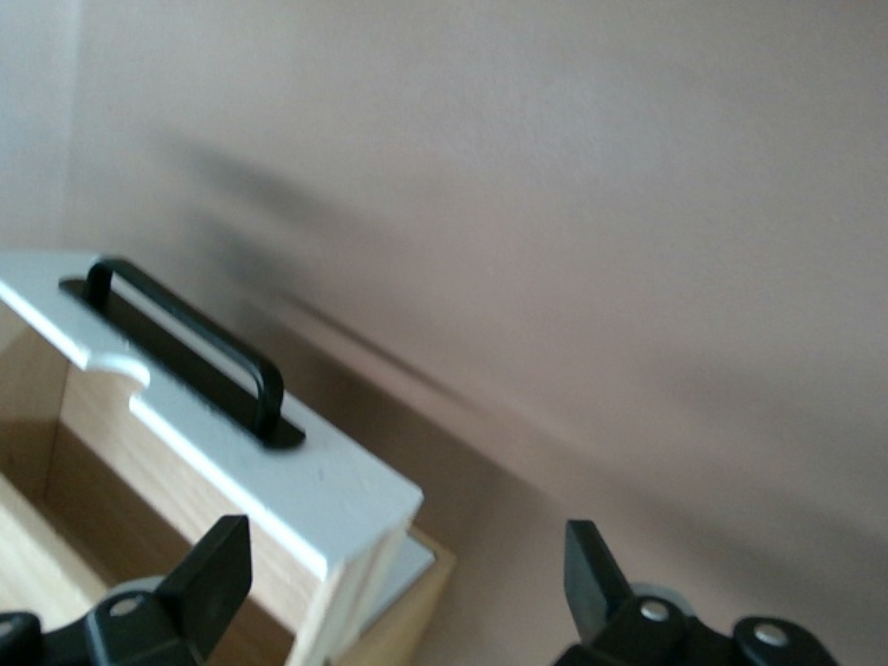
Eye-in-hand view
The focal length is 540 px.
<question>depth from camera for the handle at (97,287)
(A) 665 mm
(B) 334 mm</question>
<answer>(B) 334 mm</answer>
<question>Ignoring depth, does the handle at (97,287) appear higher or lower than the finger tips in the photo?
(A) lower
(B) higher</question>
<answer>(B) higher</answer>
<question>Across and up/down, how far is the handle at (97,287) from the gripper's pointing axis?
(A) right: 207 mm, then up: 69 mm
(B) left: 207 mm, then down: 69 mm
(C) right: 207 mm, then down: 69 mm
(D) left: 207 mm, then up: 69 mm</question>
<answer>(D) left: 207 mm, then up: 69 mm</answer>
